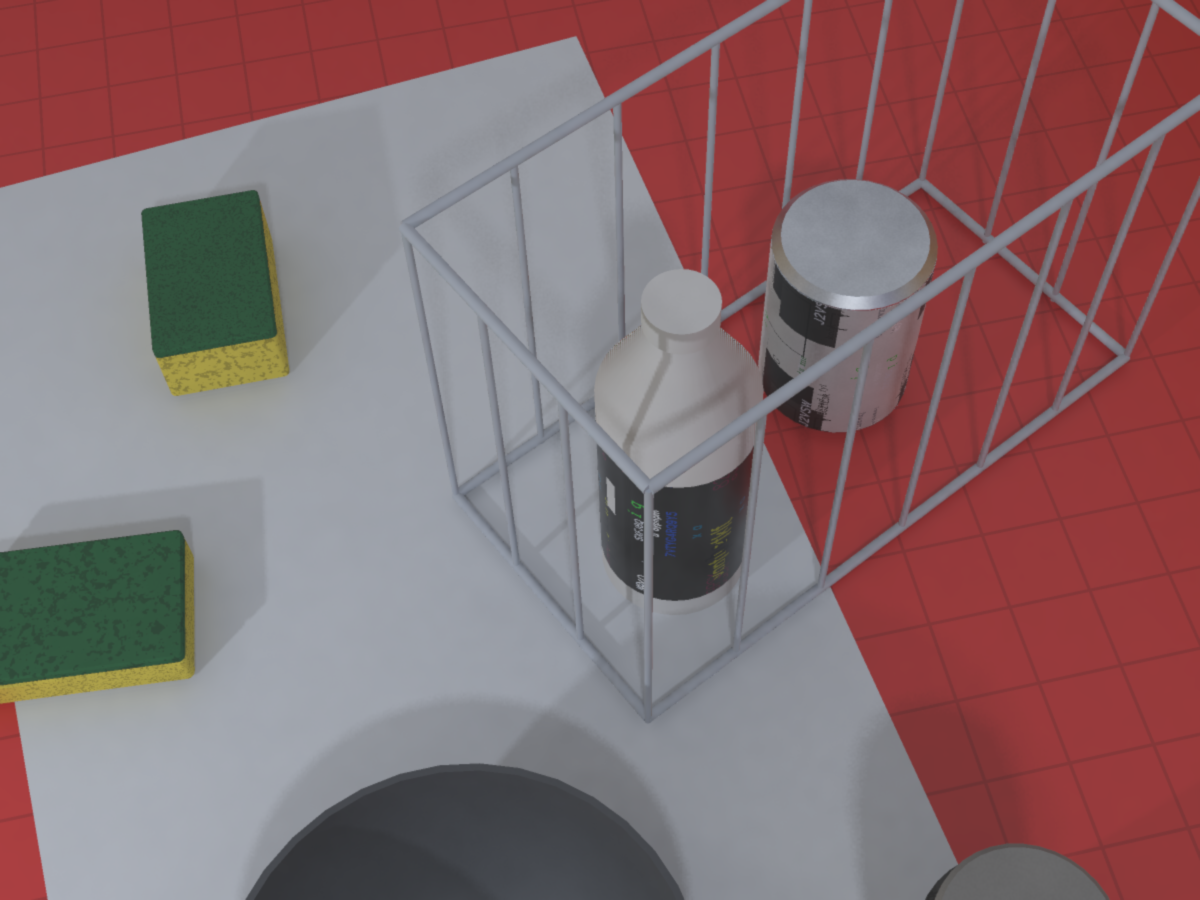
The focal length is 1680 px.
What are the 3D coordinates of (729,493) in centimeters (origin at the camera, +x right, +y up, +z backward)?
(5.3, -1.8, -69.1)

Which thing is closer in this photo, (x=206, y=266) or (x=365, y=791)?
(x=365, y=791)

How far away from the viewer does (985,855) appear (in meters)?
0.570

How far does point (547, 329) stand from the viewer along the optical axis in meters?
0.859

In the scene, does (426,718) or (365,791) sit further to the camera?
(426,718)

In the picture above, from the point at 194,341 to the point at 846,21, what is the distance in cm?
42.1

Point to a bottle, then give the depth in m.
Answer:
(659, 423), 0.648 m

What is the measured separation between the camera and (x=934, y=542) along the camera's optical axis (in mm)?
790

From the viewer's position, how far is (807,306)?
0.741 meters

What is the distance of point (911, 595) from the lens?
77.6cm

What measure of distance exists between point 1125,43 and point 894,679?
42.3cm

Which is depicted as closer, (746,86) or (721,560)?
(721,560)

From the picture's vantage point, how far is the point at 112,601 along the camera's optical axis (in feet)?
2.478

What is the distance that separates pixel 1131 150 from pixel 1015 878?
0.908ft

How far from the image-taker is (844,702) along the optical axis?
29.48 inches

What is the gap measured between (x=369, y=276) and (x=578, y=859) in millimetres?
344

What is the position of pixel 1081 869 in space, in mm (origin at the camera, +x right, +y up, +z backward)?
(163, -142, -568)

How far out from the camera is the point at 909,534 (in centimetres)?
79.3
